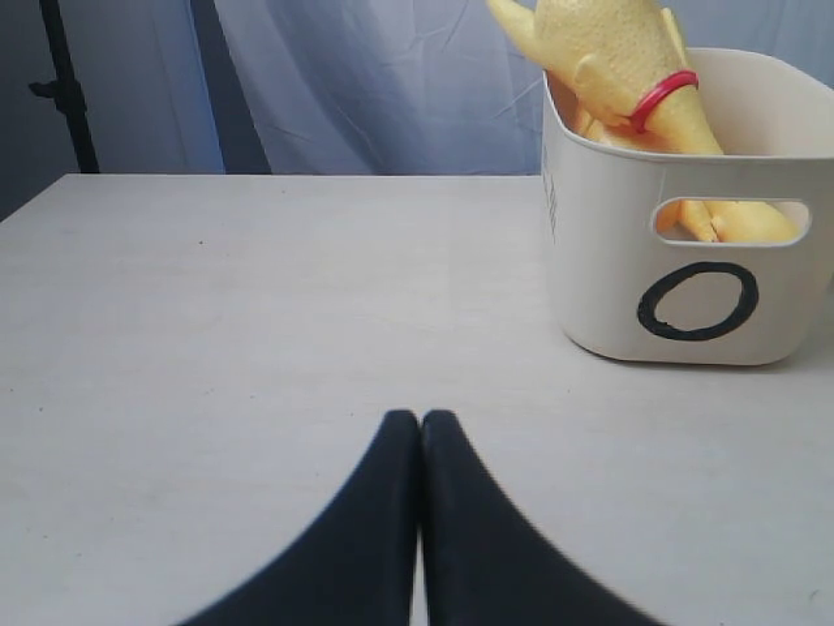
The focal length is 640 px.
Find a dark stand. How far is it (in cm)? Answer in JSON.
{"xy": [65, 91], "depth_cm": 79.6}
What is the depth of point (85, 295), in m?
0.52
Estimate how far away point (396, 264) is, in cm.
54.8
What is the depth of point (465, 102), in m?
0.83
